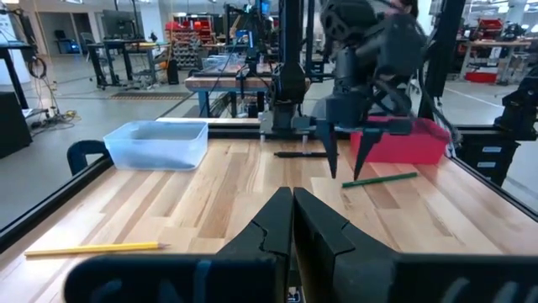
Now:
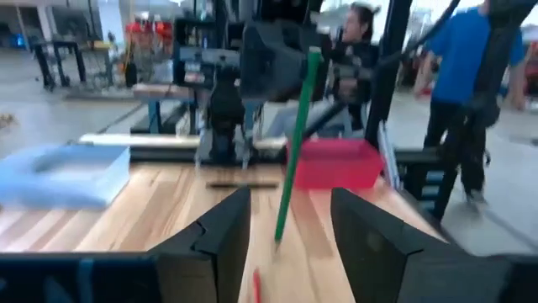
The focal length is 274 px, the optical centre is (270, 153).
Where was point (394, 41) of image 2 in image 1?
[451, 16]
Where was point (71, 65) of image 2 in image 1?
[120, 65]
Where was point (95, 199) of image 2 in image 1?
[185, 164]
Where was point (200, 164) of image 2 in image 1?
[264, 139]
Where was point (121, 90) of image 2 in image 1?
[164, 86]
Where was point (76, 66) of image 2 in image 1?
[124, 65]
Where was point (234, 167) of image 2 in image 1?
[295, 141]
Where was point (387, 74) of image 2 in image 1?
[443, 49]
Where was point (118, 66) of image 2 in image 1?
[161, 64]
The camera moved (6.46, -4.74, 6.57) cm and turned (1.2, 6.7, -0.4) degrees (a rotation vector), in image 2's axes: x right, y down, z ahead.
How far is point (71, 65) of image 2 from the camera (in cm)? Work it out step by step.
In image 1: (120, 65)
Lens distortion: small
With the camera's turn undone = (120, 65) rotated by (-1.2, -6.7, 0.4) degrees = (77, 64)
Disparity in x = 77 - 71 = 6 px, too small to triangulate
Depth: about 438.8 cm
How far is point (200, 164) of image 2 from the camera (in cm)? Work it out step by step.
In image 1: (264, 139)
Lens distortion: small
With the camera's turn undone = (264, 139) rotated by (-1.2, -6.7, 0.4) degrees = (232, 144)
Disparity in x = 232 - 200 = 32 px
Pixels from centre = 232 - 270 = -38 px
Depth = (focal length * move right - pixels from centre * move ahead) / disparity = (274 * 6.46 - (-38) * 6.57) / 32 = (1770.04 - (-249.66)) / 32 = 2019.7 / 32 = 63.1 cm
